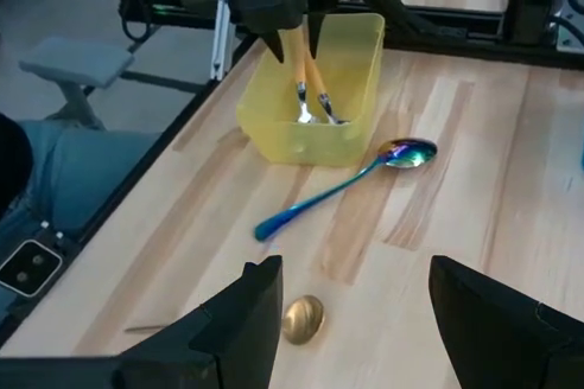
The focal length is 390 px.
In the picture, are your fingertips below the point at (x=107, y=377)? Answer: no
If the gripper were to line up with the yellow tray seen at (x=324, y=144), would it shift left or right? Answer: left
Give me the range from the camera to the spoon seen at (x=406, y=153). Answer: 38.7 centimetres
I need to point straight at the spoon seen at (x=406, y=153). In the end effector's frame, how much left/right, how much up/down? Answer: right 6.6 centimetres / down 2.8 centimetres
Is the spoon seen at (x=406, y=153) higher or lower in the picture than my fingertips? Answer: higher
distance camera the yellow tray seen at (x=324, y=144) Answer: 38.0 centimetres
